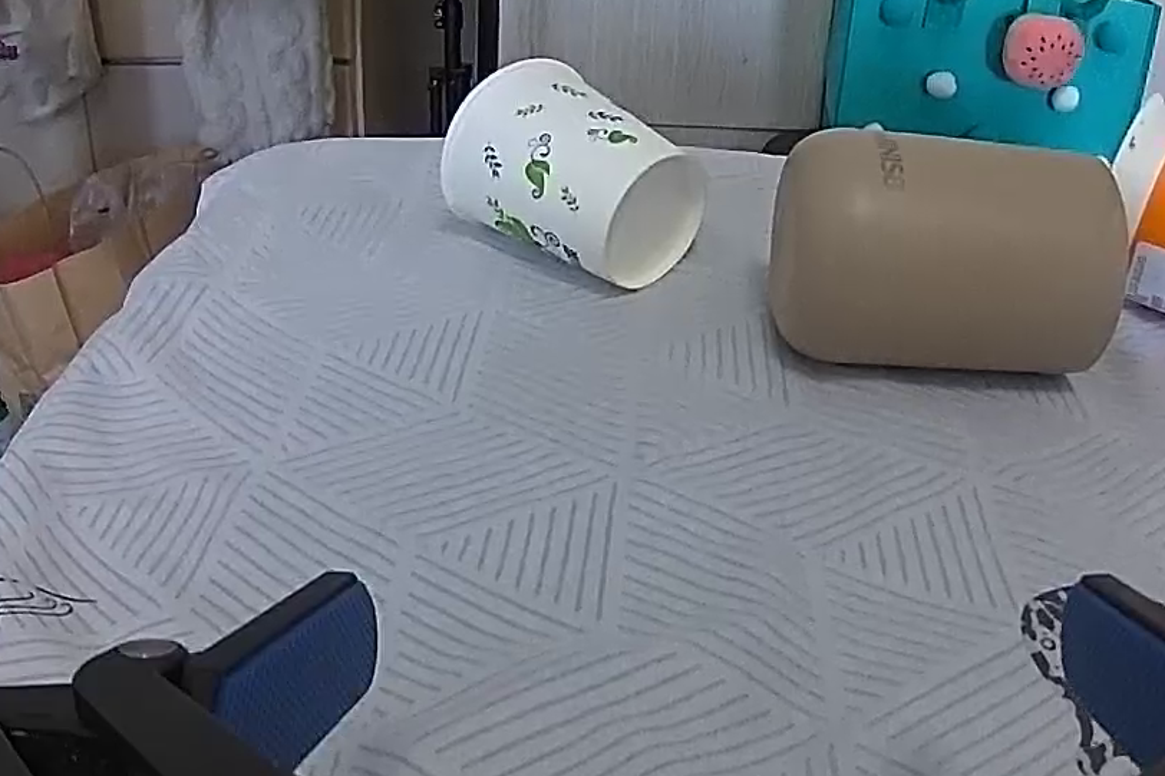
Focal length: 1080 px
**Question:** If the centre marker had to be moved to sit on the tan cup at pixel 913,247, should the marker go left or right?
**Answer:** right

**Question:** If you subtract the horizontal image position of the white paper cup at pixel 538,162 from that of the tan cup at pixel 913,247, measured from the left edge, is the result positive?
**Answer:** yes

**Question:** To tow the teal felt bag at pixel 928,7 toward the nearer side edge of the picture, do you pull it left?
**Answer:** no

